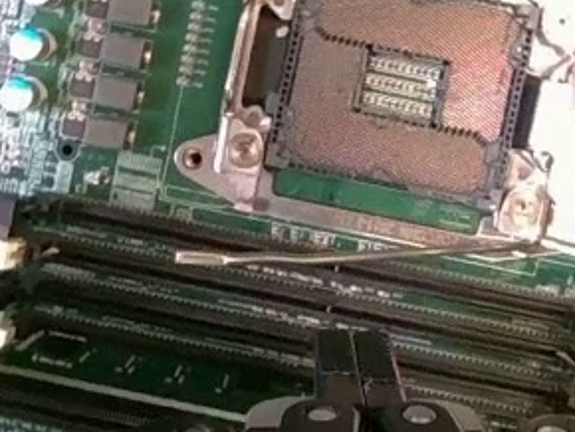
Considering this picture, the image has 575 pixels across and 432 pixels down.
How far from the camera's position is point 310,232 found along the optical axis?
7.77 inches

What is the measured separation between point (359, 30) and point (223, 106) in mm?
38

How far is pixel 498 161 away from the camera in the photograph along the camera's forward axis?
0.628 ft

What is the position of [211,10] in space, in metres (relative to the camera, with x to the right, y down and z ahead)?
(-0.019, -0.051, 0.191)

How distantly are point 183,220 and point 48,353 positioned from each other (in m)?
0.044

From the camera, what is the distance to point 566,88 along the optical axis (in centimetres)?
18.3

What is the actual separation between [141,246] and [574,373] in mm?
111

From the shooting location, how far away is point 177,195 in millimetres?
198

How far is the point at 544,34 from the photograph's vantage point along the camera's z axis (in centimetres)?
18.7

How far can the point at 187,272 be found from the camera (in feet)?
0.645

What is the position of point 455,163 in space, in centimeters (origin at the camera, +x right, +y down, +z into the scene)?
(4.1, -1.3, 19.3)

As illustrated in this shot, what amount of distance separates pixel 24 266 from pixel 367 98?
9.2 centimetres

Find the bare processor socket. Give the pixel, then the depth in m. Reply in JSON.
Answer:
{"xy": [387, 72], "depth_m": 0.191}

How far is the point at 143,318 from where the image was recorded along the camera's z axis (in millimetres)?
199

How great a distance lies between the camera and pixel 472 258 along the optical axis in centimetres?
19.7
